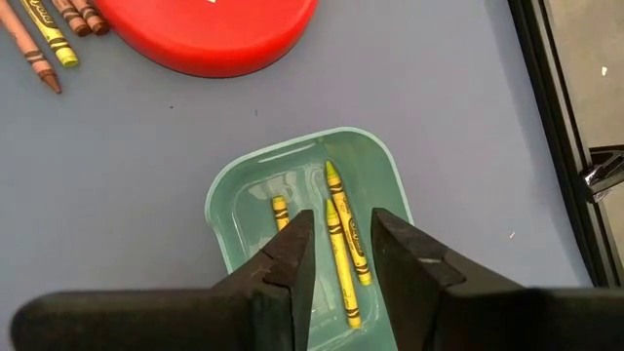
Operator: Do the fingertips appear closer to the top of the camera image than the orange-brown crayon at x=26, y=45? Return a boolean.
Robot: false
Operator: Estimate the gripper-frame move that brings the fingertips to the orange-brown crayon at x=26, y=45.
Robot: left: 16.8 centimetres, up: 6.3 centimetres, forward: 9.3 centimetres
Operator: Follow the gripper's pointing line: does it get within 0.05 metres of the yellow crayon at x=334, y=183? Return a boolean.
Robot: true
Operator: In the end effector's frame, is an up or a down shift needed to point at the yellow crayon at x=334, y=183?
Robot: down
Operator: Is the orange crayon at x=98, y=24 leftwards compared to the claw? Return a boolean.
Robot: true
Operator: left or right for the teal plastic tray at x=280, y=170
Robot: left
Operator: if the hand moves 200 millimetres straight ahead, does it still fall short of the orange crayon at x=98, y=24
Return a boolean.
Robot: false
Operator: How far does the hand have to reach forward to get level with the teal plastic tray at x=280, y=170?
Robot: 10.5 centimetres
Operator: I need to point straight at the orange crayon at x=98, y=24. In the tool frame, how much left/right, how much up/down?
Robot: left: 13.5 centimetres, up: 7.4 centimetres
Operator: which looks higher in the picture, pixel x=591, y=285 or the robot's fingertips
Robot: the robot's fingertips
